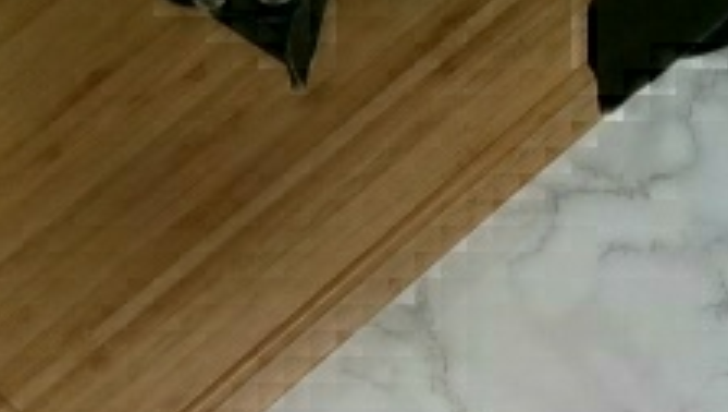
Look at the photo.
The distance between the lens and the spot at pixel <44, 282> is 44.4 cm.
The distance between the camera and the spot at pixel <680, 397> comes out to 47.6 cm.
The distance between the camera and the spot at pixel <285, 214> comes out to 46.1 cm.
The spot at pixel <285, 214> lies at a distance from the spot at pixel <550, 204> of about 12.6 cm.
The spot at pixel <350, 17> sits 48.6 cm from the camera.
